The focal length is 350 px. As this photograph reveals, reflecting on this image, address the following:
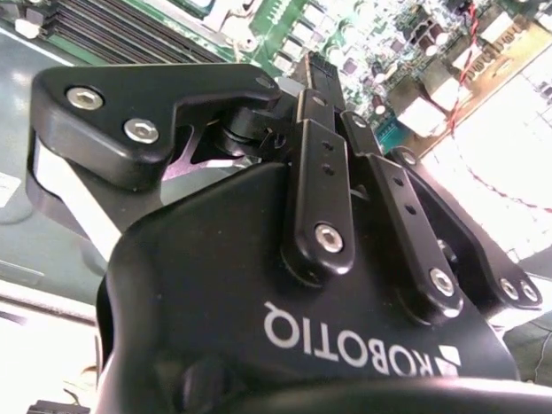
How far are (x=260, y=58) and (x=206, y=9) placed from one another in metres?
0.040

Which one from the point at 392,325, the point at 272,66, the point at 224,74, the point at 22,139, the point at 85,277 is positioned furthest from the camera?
the point at 272,66

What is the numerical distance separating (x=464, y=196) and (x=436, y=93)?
5.9cm

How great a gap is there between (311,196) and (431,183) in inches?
2.22

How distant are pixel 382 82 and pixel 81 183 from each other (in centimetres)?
18.8

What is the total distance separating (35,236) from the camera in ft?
0.454

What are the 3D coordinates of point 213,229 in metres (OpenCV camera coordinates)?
(-0.011, 0.004, 0.064)

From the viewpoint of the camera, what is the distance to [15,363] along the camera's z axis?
296 mm

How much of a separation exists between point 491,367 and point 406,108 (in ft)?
0.523

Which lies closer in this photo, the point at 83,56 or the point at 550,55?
the point at 550,55

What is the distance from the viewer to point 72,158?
71 millimetres

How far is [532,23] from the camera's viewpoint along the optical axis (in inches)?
6.86

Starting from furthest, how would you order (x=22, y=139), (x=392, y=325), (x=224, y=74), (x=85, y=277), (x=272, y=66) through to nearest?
(x=272, y=66), (x=22, y=139), (x=85, y=277), (x=224, y=74), (x=392, y=325)

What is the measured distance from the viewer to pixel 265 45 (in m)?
0.201

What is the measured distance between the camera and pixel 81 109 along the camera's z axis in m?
0.069

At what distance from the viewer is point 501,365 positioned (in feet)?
0.231

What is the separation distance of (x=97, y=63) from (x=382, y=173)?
195mm

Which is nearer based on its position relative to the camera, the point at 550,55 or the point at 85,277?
the point at 85,277

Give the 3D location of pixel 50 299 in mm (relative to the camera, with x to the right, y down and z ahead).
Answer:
(-78, 32, 121)

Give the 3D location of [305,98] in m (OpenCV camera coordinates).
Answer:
(0.009, -0.035, 0.114)

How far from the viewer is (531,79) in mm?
168

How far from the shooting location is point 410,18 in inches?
7.43

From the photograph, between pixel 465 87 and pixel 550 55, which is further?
pixel 465 87
